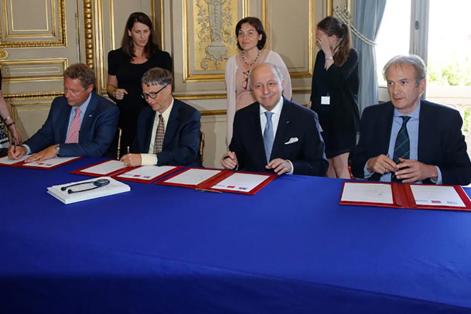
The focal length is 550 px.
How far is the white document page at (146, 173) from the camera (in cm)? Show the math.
Edge pixels: (116, 175), (176, 167)
Physical size ≈ 30.4 cm
Apparent size = sqrt((176 - 116)^2 + (175 - 167)^2) = 61 px
Depth = focal length * physical size / apparent size = 550 * 30.4 / 61 = 274.1 cm
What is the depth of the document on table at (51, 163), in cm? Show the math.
Edge pixels: (27, 167), (80, 157)
Physical size ≈ 29.6 cm
Apparent size = sqrt((80 - 27)^2 + (167 - 157)^2) = 54 px
Depth = focal length * physical size / apparent size = 550 * 29.6 / 54 = 301.5 cm
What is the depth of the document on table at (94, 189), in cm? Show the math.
Edge pixels: (53, 197), (126, 184)
Physical size ≈ 31.9 cm
Apparent size = sqrt((126 - 53)^2 + (197 - 184)^2) = 74 px
Depth = focal length * physical size / apparent size = 550 * 31.9 / 74 = 237.1 cm
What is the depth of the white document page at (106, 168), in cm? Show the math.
Edge pixels: (80, 171), (126, 166)
Physical size ≈ 24.5 cm
Apparent size = sqrt((126 - 80)^2 + (171 - 166)^2) = 46 px
Depth = focal length * physical size / apparent size = 550 * 24.5 / 46 = 292.9 cm
